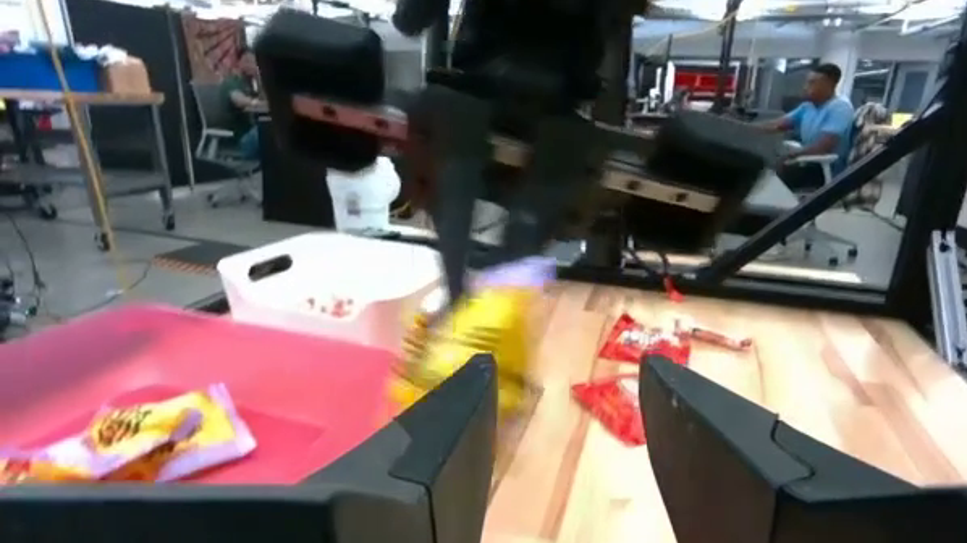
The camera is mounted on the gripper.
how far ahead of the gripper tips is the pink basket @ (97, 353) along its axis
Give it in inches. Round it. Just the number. 10
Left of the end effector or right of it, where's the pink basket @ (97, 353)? left
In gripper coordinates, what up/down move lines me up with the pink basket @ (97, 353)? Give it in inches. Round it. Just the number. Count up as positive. -5
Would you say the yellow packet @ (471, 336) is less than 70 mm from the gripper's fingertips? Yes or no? Yes.
